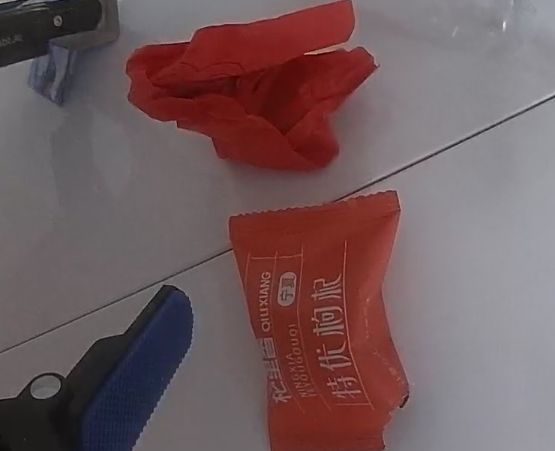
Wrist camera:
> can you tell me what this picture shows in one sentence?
a printed packet and a crumpled piece of material lie on a pale tiled surface, with parts of a gripper showing at the left edge.
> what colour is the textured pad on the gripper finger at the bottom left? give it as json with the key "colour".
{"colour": "blue"}
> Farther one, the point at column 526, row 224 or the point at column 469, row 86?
The point at column 469, row 86
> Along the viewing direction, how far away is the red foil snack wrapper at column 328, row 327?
Around 0.125m
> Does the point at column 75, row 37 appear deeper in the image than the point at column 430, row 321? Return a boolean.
True
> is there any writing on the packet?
yes, there's pale writing printed on it.
